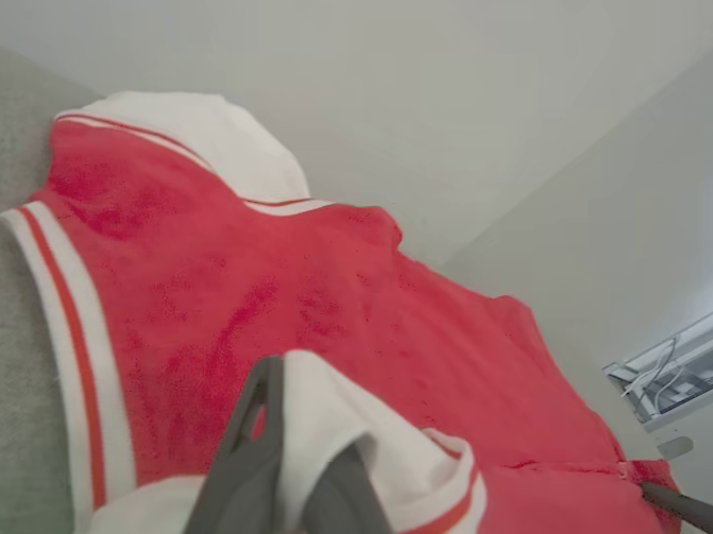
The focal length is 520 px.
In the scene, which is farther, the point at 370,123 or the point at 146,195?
the point at 370,123

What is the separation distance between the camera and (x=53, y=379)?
12.6cm

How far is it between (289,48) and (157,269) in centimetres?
33.6

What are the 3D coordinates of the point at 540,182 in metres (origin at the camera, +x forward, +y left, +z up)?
(0.677, -0.224, 0.102)

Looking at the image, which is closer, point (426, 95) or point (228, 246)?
point (228, 246)

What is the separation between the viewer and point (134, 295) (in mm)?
163

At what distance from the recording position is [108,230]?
179 millimetres

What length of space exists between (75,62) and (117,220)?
0.294 meters

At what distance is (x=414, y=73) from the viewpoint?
515mm

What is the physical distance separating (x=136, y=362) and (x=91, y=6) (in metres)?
0.349

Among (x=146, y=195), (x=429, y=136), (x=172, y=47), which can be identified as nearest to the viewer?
(x=146, y=195)

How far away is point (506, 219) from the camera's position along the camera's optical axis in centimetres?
70.4

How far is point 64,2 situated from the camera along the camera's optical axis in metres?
0.372

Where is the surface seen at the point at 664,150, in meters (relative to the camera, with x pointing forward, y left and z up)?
(0.706, -0.385, 0.145)

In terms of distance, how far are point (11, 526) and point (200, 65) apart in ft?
1.356

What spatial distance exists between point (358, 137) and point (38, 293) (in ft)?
1.435

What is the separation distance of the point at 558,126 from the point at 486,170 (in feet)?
0.288

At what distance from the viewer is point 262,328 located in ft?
0.645

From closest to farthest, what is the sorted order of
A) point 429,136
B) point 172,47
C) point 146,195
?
point 146,195, point 172,47, point 429,136

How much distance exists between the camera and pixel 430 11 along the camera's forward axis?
0.478 meters

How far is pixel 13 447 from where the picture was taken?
0.107 meters

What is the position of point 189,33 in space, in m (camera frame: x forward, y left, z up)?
(0.419, 0.133, 0.186)
